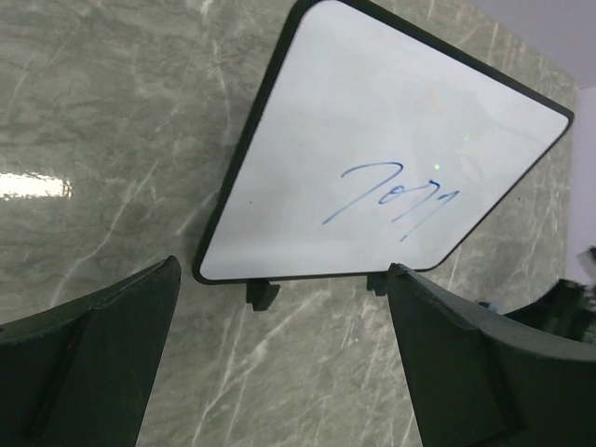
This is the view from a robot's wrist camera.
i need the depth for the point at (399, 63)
Roughly 20.3 cm from the viewpoint.
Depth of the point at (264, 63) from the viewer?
The point at (264, 63) sits about 32.3 cm away.
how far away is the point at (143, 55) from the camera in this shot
26.7 cm.
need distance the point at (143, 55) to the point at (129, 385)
Around 24.4 cm.
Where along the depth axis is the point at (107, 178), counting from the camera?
Its depth is about 25.6 cm.
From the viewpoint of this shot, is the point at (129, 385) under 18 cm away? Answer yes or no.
yes
